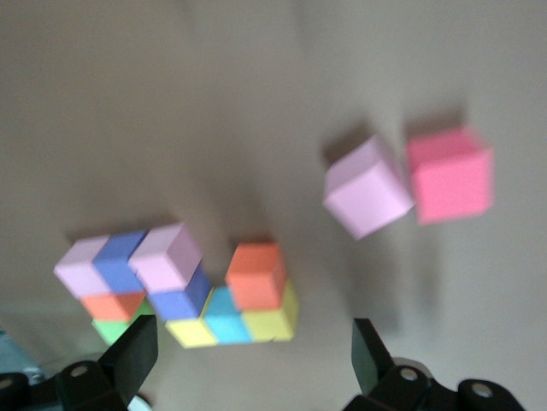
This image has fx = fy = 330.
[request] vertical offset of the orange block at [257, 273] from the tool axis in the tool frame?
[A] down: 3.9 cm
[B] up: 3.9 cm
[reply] A
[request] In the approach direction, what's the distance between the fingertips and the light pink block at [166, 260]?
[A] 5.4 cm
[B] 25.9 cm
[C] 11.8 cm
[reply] B
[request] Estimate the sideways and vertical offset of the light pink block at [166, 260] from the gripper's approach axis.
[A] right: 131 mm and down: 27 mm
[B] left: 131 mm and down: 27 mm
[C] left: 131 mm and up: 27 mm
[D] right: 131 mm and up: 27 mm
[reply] B
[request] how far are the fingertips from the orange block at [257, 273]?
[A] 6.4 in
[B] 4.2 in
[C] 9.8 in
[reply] C
